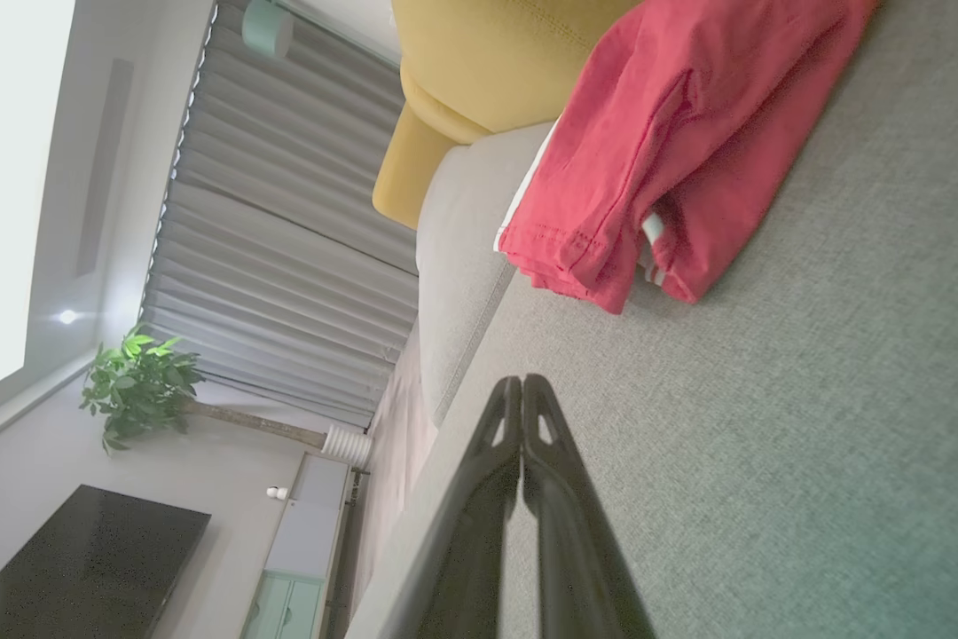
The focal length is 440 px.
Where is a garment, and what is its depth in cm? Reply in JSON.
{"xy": [669, 141], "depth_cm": 17.3}
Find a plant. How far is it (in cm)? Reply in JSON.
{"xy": [136, 382], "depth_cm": 300.1}
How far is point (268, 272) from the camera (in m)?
3.639
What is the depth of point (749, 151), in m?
0.176
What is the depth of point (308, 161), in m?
3.393
